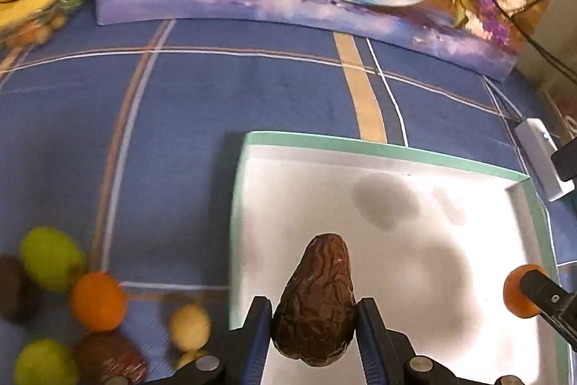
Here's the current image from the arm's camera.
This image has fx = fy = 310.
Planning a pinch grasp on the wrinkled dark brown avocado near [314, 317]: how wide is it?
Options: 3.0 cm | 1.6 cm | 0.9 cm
3.0 cm
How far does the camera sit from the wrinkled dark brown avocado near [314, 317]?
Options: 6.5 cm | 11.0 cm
11.0 cm
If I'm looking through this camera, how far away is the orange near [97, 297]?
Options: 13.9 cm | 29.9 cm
13.9 cm
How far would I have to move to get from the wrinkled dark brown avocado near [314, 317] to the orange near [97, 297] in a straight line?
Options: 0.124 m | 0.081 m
0.124 m
